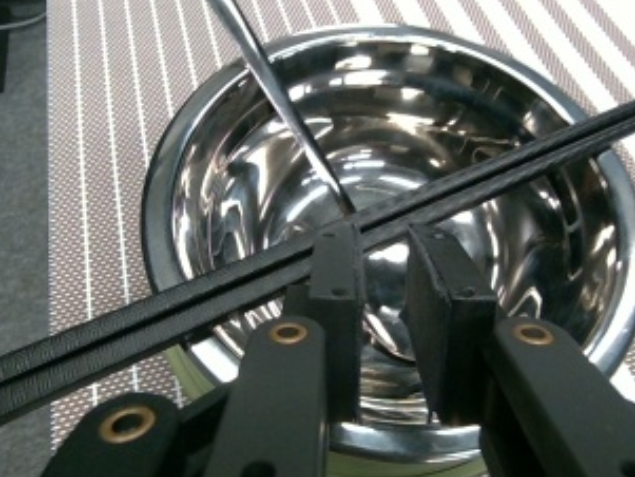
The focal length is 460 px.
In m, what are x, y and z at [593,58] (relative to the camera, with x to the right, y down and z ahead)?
(0.142, -0.093, 0.226)

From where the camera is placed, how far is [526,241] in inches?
5.99

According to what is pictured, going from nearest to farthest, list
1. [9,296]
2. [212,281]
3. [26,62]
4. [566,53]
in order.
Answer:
[212,281], [566,53], [9,296], [26,62]

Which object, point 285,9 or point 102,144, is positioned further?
point 285,9

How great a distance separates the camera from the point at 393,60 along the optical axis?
6.23 inches

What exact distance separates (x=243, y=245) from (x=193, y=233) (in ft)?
0.09

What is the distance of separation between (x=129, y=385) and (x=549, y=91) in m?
0.17

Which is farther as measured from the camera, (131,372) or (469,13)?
(469,13)

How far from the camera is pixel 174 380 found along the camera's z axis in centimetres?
14.9

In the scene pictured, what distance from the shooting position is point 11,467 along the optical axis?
735 millimetres

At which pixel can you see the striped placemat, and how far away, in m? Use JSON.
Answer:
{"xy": [93, 142], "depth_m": 0.200}

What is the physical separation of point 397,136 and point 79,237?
127 millimetres

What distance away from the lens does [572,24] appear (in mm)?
238

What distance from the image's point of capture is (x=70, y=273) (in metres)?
0.17

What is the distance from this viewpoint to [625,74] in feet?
0.72

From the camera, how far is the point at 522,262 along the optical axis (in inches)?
6.01

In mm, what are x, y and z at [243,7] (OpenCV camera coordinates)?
(-38, -121, 241)

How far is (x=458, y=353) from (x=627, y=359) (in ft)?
0.40
